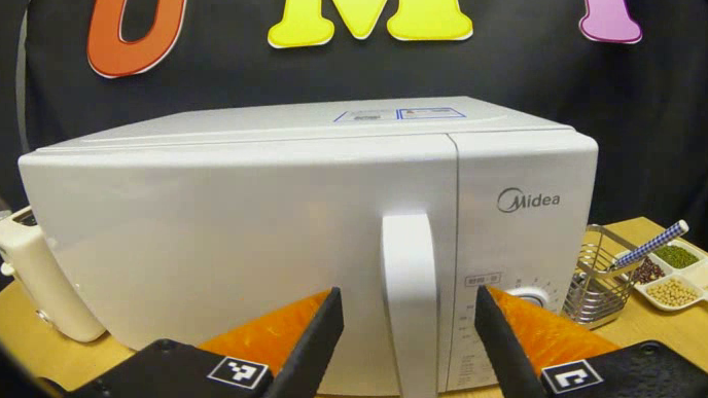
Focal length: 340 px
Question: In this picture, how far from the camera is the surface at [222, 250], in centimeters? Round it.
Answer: 16

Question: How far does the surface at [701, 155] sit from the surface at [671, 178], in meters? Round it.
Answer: 0.10

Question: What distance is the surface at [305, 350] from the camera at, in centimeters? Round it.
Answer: 10

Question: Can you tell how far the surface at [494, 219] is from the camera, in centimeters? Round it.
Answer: 14

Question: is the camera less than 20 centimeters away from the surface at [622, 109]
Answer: nope

